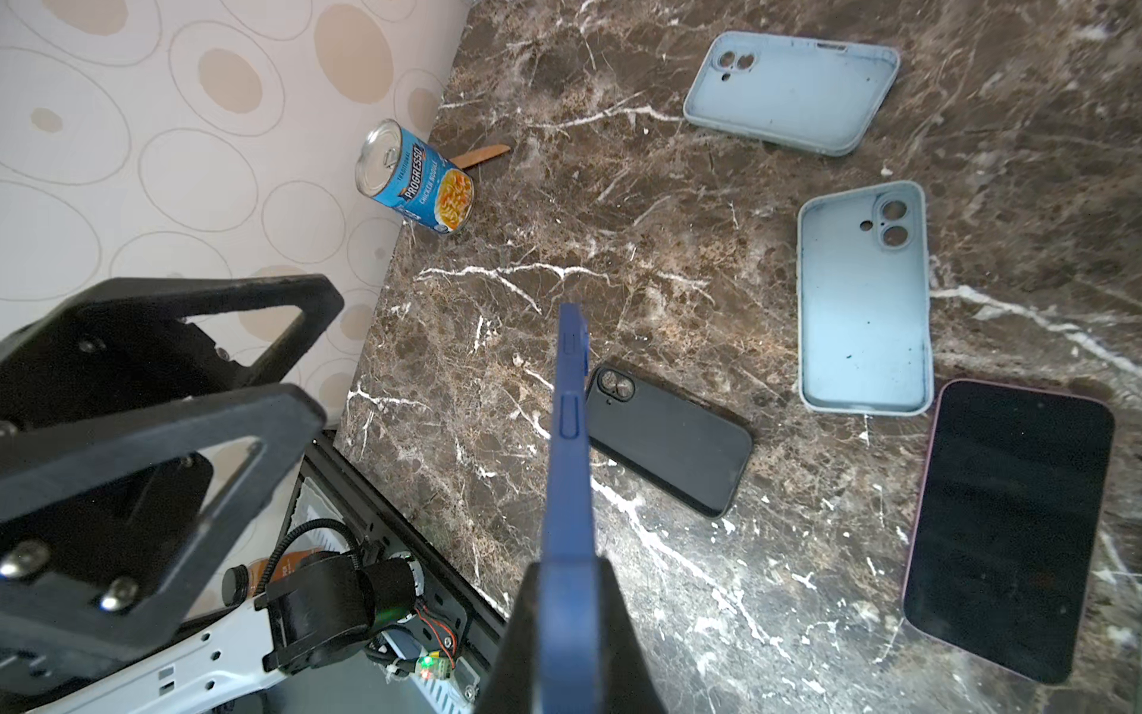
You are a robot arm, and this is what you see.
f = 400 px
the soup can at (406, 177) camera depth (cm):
44.0
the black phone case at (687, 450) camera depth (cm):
33.2
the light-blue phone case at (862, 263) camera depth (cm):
28.5
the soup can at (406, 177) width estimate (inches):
3.2
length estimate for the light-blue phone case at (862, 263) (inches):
6.0
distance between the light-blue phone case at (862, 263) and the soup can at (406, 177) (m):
0.437
